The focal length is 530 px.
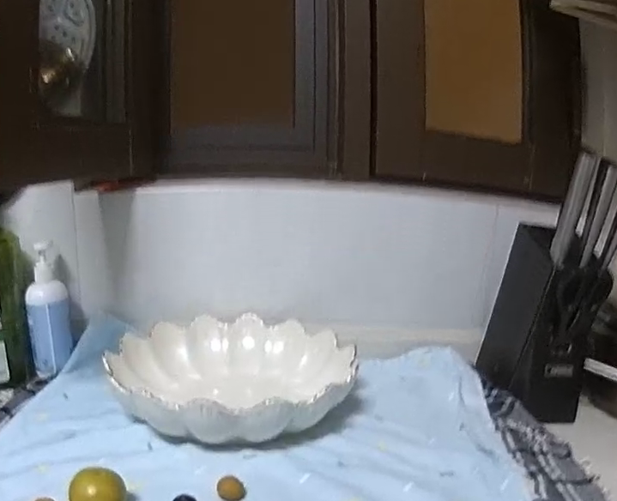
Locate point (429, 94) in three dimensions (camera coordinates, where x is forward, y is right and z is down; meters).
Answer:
(0.772, 0.183, -0.244)

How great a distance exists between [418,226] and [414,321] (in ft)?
0.450

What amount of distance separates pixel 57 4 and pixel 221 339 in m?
0.523

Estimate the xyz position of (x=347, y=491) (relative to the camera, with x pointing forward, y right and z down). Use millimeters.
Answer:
(421, 37, 204)

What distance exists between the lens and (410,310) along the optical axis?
745mm

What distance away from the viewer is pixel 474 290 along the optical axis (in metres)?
0.748

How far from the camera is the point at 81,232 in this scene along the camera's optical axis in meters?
0.679

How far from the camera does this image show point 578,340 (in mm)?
577

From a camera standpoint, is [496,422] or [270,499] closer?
[270,499]

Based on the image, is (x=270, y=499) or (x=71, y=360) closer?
(x=270, y=499)

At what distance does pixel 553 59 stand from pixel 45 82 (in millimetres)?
748

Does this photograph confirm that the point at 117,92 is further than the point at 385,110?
No

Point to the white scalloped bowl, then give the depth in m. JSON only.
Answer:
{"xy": [233, 377], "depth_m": 0.643}

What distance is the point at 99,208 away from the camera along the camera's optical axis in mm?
678

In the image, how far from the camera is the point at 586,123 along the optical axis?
0.775m

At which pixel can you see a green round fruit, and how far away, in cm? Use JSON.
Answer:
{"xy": [98, 495], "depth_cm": 34.4}

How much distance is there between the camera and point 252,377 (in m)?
0.644

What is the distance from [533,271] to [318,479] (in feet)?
1.129

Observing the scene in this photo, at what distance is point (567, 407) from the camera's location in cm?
58.1
